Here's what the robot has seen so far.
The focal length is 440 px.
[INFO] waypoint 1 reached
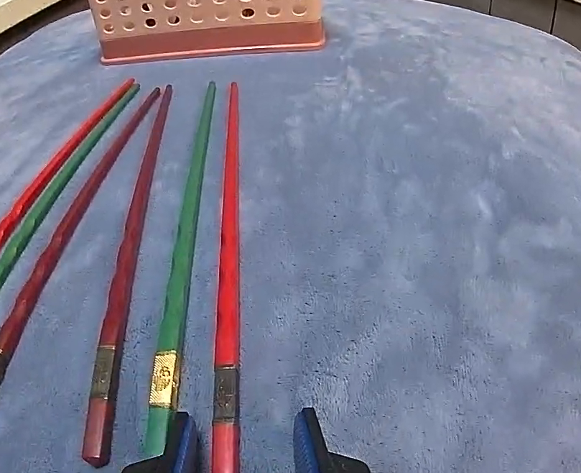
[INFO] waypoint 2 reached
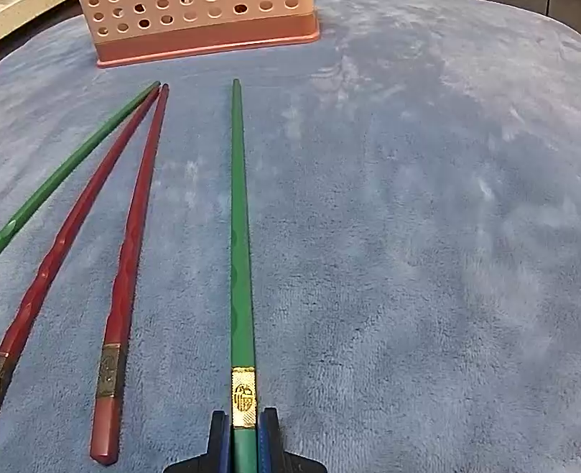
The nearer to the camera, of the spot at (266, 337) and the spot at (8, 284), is the spot at (266, 337).
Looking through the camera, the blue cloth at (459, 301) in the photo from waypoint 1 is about 152 millimetres away.
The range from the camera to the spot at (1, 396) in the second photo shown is 126 millimetres.
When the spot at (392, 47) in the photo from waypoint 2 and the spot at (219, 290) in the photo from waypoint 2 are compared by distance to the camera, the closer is the spot at (219, 290) in the photo from waypoint 2.
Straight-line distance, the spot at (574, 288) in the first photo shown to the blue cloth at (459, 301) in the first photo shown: 56 millimetres.
